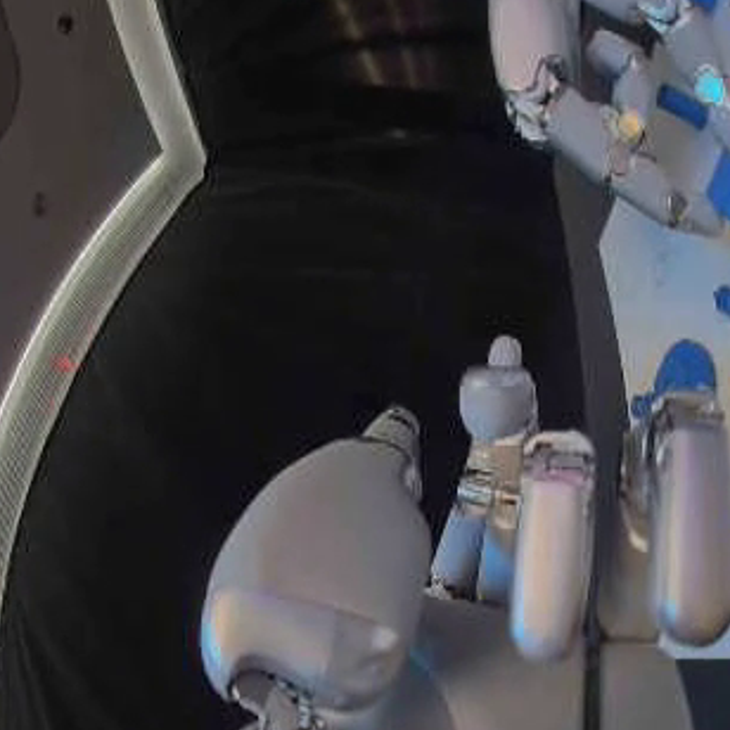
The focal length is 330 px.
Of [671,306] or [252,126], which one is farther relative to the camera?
[252,126]

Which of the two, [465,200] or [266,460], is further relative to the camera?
[465,200]

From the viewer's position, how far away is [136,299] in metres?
1.192

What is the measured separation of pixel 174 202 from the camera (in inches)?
55.49

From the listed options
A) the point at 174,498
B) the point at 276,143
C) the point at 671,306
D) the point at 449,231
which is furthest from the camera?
the point at 276,143

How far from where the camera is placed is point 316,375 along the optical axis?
852mm

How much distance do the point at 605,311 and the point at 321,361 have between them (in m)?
0.689

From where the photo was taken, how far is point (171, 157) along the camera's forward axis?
132.8 cm

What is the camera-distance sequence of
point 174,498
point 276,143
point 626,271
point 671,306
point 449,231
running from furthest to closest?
1. point 276,143
2. point 449,231
3. point 174,498
4. point 626,271
5. point 671,306

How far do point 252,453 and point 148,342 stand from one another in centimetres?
63.5

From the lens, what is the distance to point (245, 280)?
3.514ft

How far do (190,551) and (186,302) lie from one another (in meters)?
0.719

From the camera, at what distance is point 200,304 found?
1.070 m

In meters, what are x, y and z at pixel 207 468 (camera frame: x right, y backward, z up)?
(-0.423, -0.783, -0.206)

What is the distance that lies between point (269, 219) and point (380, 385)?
76.0 centimetres

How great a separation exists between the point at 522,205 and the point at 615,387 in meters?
0.931

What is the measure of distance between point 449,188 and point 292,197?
0.609 m

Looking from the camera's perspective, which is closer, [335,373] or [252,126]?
[335,373]

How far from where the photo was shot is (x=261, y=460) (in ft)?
2.523

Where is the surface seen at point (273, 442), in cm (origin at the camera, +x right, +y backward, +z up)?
(-23.3, -78.7, -15.1)

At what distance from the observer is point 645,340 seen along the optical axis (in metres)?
0.217

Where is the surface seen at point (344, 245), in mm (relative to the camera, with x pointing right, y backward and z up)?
(-72, -1054, 320)

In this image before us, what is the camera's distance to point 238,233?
1.205 meters
